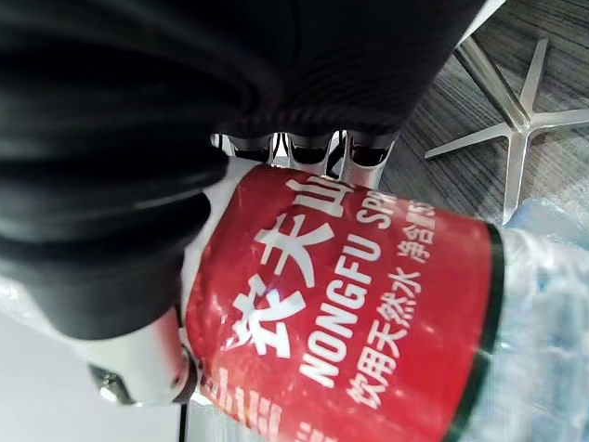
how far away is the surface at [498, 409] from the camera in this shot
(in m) The surface at [498, 409] sits 0.06 metres from the camera.
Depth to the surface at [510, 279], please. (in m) The camera is separated from the surface at [510, 279] by 0.07 metres.
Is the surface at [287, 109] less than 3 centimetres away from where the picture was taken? no
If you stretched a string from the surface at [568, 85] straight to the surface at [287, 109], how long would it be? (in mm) As the crow flies, the surface at [568, 85] to the surface at [287, 109] is 771 millimetres.
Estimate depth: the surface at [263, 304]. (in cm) The camera is separated from the surface at [263, 304] by 7 centimetres.
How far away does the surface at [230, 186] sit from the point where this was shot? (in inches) The distance between the lens and the surface at [230, 186] is 3 inches.
